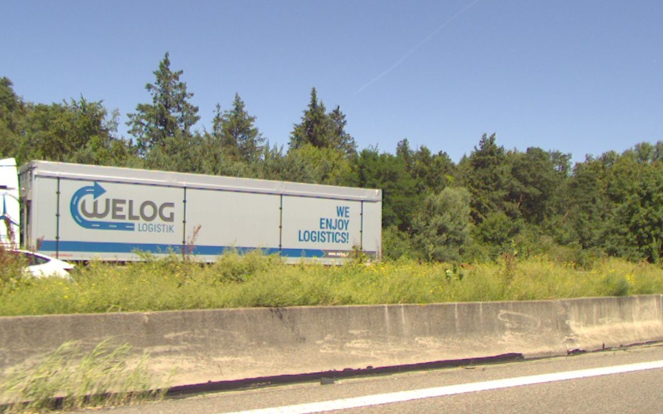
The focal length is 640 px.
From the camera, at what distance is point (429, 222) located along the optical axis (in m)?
49.6

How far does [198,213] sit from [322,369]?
47.5 ft

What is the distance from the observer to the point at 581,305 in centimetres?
1136

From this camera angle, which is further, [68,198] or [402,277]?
[68,198]

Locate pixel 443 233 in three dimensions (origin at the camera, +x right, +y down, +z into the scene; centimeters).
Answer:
(828, 198, 4994)

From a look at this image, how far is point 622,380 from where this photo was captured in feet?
25.6

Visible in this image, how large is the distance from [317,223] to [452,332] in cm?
1531

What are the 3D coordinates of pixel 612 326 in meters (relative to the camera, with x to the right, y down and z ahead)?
(4.88, 2.05, 11.86)

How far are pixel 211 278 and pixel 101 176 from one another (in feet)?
42.6

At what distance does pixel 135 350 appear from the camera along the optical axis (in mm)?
6158

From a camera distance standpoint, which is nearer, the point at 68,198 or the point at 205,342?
the point at 205,342

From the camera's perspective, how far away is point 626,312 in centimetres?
1248

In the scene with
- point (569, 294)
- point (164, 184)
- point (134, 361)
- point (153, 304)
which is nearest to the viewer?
point (134, 361)

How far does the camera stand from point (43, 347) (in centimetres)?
543

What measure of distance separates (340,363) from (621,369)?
12.0 ft

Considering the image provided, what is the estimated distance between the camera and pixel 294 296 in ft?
25.8

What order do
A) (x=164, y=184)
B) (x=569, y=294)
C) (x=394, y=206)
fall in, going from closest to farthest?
1. (x=569, y=294)
2. (x=164, y=184)
3. (x=394, y=206)

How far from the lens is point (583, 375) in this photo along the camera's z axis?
782 centimetres

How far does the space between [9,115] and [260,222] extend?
54.1 m

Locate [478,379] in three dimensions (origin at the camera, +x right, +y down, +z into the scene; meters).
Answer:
(1.64, 1.88, 7.41)

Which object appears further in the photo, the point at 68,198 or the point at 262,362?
the point at 68,198

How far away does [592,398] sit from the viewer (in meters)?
6.70

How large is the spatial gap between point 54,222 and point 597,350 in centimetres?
1478
